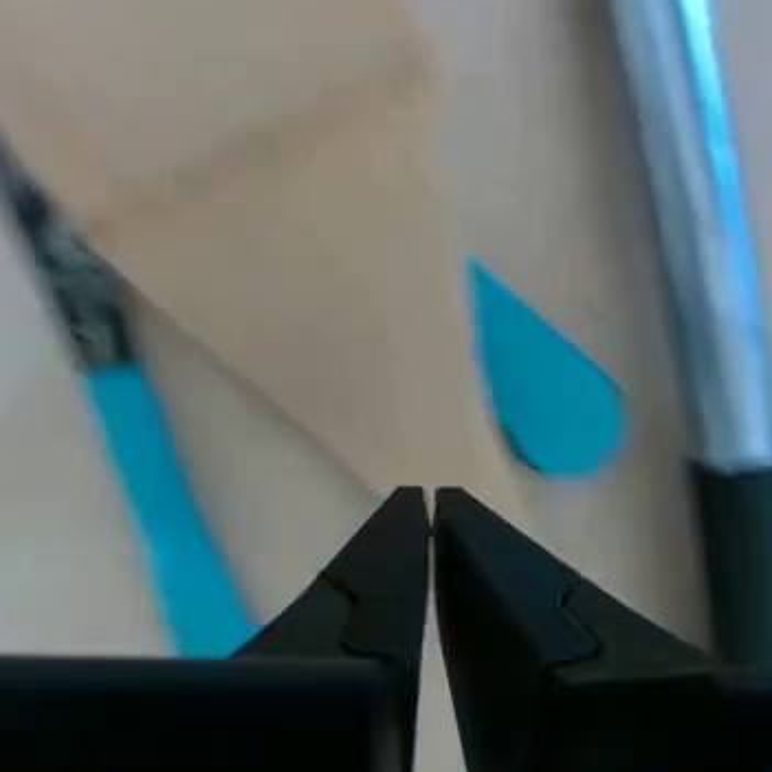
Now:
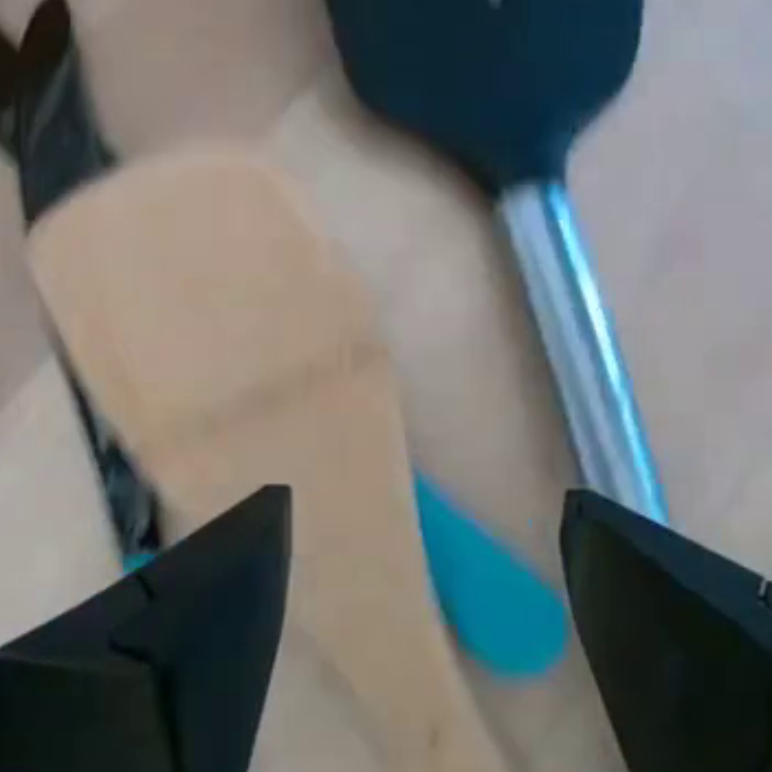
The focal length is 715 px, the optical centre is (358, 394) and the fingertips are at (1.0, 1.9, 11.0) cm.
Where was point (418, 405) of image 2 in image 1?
[457, 137]
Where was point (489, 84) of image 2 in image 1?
out of view
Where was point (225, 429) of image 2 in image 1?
[203, 190]
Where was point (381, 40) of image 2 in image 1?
out of view
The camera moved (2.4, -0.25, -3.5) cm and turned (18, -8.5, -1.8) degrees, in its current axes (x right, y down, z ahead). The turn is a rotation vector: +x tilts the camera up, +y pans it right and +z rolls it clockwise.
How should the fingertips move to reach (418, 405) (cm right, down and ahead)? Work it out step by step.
Match in image 1: (457, 137)
Lens distortion: small
With the camera's turn undone = (457, 137) rotated by (-18, 8.5, 1.8) degrees = (564, 373)
Disparity in x = 564 - 418 = 146 px
Pixels from centre = 564 - 358 = 206 px
Depth = (focal length * move right - pixels from centre * move ahead) / disparity = (715 * 2.4 - 206 * (-3.5)) / 146 = (1716 - (-721)) / 146 = 2437 / 146 = 16.7 cm
Right of the camera = (x - centre x) * depth / focal length = (418 - 358) * 16.7 / 715 = 1.4 cm
Down from the camera = (y - centre y) * depth / focal length = (405 - 394) * 16.7 / 715 = 0.3 cm
From the fingertips = (right, down, depth) - fingertips = (1.4, 0.3, 16.7) - (1.0, 1.9, 11.0) = (0.4, -1.6, 5.7) cm
Between the fingers? no
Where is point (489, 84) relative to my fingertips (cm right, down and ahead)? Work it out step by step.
Match in image 1: out of view, so can't triangulate
Estimated depth ≈ 16.0 cm
Right of the camera = (x - centre x) * depth / focal length = (489 - 358) * 16.0 / 715 = 2.9 cm
Down from the camera = (y - centre y) * depth / focal length = (84 - 394) * 16.0 / 715 = -6.9 cm
From the fingertips = (right, down, depth) - fingertips = (2.9, -6.9, 16.0) - (1.0, 1.9, 11.0) = (1.9, -8.8, 5.0) cm
Between the fingers? no
